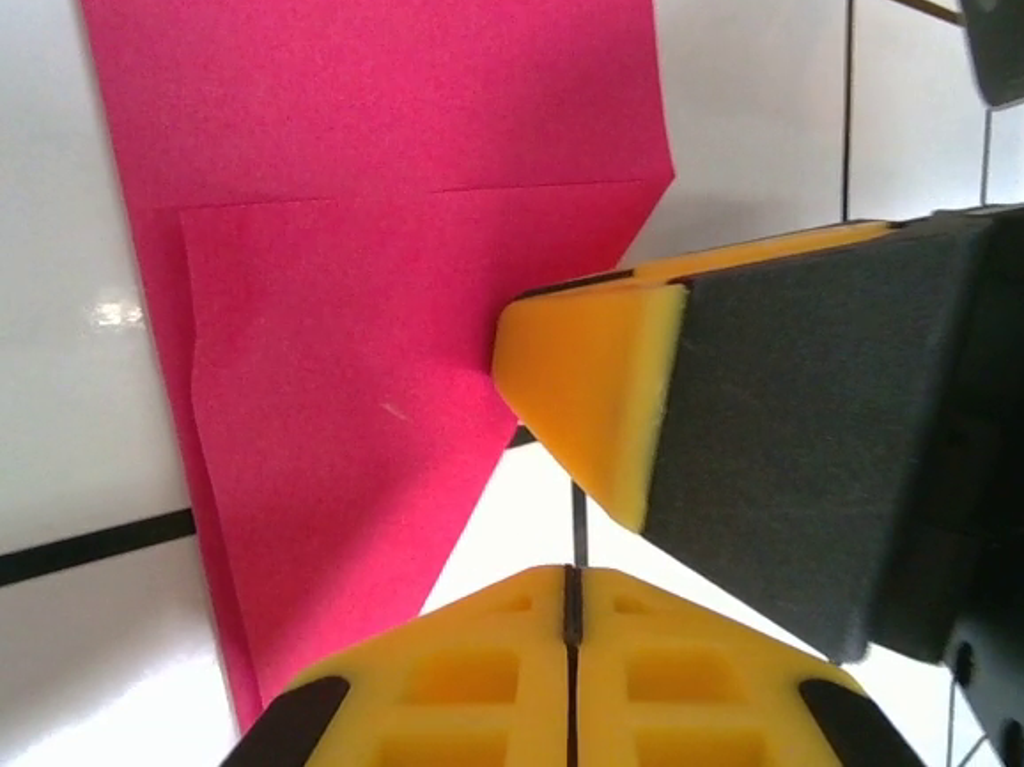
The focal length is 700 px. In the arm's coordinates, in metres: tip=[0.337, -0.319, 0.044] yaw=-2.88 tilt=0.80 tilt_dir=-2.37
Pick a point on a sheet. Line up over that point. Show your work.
Sheet: at (392, 183)
Going straight down, the gripper lands at: (440, 532)
Gap right in the picture ≈ -0.009 m
Gap up in the picture ≈ 0.057 m
Picture right, in the arm's axes = (cos(yaw), sin(yaw)) = (cos(-2.88), sin(-2.88)) = (-0.966, -0.259)
Picture up, in the arm's axes = (-sin(yaw), cos(yaw)) = (0.259, -0.966)
Move = gap right · picture right + gap up · picture up = -0.009 · (-0.966, -0.259) + 0.057 · (0.259, -0.966) = (0.023, -0.053) m
Target = tip + move = (0.337, -0.319) + (0.023, -0.053) = (0.360, -0.372) m
Distance to move = √(0.023² + (-0.053)²) = 0.058 m
Already lined up (within 0.02 m)? 0.058 ≥ 0.02, so no
